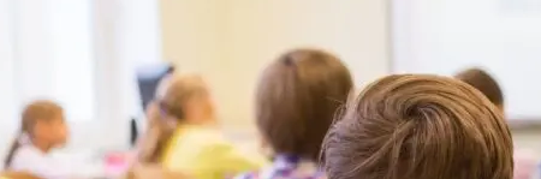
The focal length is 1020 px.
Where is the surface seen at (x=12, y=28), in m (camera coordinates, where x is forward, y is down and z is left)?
(5.52, -0.33, 1.39)

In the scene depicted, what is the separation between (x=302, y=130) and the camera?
2.34 m

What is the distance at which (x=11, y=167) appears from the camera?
4392mm

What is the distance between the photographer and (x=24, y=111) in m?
4.55

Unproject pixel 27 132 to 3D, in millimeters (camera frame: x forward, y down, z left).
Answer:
(4542, 193, 1081)

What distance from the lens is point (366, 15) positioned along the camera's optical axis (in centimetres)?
607

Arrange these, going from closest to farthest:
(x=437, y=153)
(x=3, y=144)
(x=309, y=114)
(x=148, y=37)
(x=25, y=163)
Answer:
1. (x=437, y=153)
2. (x=309, y=114)
3. (x=25, y=163)
4. (x=3, y=144)
5. (x=148, y=37)

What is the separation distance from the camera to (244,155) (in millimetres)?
3860

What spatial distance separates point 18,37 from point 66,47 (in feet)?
1.51

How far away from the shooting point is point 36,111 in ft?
14.8

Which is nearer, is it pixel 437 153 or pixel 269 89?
pixel 437 153

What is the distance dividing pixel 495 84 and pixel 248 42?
149 inches

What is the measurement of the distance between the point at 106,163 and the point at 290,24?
76.9 inches

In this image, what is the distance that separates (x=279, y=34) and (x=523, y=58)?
1541 mm

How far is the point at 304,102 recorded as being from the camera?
7.67 ft

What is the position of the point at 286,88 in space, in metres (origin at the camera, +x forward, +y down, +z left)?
(2.35, 0.00, -0.04)

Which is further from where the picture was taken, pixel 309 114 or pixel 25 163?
pixel 25 163

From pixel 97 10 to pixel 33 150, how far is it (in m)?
1.81

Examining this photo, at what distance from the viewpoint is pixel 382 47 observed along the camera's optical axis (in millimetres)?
6030

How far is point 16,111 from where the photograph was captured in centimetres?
540

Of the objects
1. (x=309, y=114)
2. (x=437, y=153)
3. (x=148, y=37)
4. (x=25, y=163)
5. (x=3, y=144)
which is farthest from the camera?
(x=148, y=37)

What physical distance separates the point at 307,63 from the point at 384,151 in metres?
1.39
